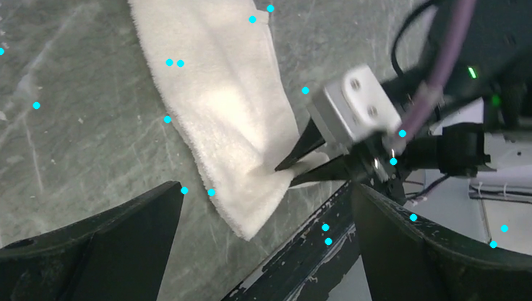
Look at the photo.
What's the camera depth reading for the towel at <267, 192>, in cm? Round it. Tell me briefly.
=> Estimated at 32 cm.
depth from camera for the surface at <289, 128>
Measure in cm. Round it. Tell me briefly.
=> 38 cm or so.
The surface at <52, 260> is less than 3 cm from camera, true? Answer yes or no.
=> No.
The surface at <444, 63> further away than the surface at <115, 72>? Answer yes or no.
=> No.
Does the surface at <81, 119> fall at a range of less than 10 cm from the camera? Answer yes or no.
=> No.
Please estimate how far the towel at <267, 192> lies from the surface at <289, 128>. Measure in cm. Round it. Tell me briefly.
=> Straight line: 10 cm.
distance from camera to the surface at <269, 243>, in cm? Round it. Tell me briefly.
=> Estimated at 38 cm.
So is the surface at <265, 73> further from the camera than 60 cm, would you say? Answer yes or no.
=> No.
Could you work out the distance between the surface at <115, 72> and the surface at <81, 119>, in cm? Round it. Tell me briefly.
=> Straight line: 5 cm.
